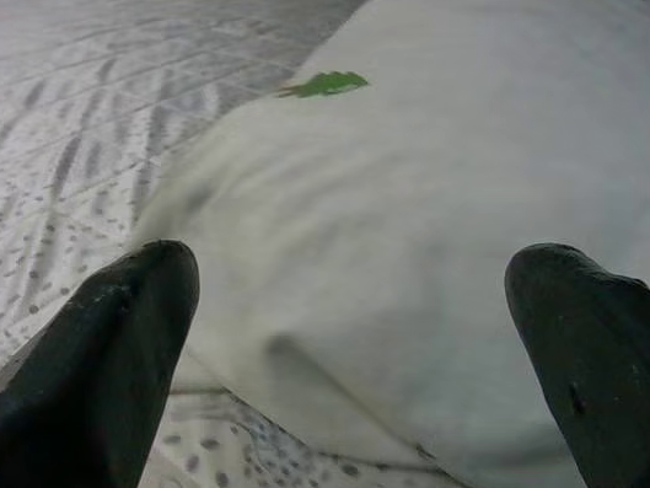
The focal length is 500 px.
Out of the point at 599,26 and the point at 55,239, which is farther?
the point at 55,239

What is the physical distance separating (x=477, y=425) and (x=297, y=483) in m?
0.09

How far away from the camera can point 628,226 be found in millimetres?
195

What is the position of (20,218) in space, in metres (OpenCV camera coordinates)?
(-0.244, -0.021, 0.395)

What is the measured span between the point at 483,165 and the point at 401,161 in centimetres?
3.6

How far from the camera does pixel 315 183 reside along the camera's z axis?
0.24m

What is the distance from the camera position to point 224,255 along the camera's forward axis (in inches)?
10.04

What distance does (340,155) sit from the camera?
0.787 feet

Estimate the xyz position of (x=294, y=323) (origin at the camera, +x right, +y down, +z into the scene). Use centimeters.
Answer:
(-1.4, 3.6, 22.5)

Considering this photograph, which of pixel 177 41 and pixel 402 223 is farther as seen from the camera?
pixel 177 41

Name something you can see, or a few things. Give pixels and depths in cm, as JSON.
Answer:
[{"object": "pillow", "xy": [441, 189], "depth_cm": 21.8}]

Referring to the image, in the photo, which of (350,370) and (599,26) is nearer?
(350,370)

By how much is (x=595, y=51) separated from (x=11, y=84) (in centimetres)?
64.9

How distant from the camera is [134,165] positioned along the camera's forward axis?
464 millimetres

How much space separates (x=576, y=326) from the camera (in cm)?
7.7

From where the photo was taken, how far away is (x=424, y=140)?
0.760ft

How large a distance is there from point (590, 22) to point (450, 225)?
17.7cm

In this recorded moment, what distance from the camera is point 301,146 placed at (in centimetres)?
24.9
